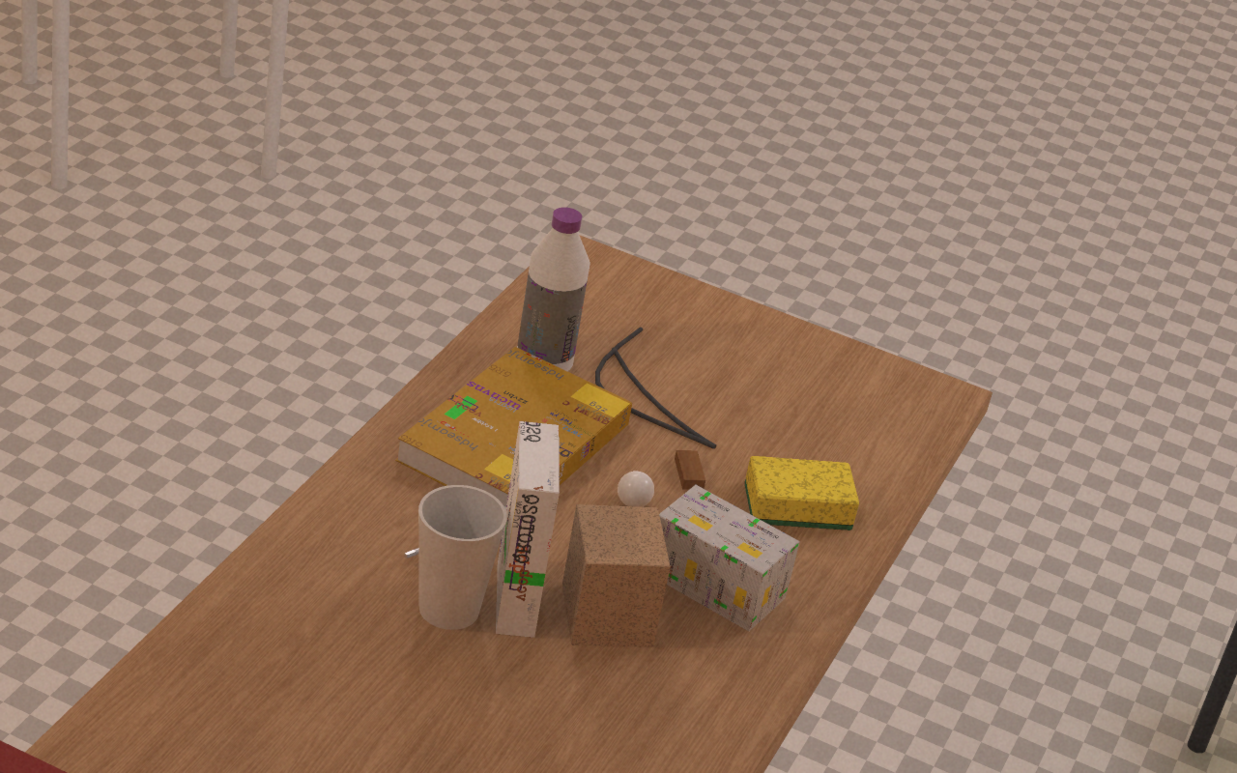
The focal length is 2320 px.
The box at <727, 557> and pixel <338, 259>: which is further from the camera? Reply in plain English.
Comparing how far the box at <727, 557> and pixel <338, 259> are from the camera, the farther is pixel <338, 259>.
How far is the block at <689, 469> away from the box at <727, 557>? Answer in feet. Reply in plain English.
The direct distance between the block at <689, 469> and the box at <727, 557> works out to 0.7 ft.
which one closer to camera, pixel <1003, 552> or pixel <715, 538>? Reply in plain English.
For pixel <1003, 552> versus pixel <715, 538>, closer to the camera is pixel <715, 538>.
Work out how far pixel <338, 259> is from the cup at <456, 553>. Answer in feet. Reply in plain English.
Measured in 3D, the distance from pixel <338, 259> to the cup at <456, 553> is 7.0 ft.
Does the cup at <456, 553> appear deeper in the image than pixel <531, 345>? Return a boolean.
false
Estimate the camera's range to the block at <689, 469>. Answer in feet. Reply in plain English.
From the lens, the block at <689, 469> is about 7.6 ft away.
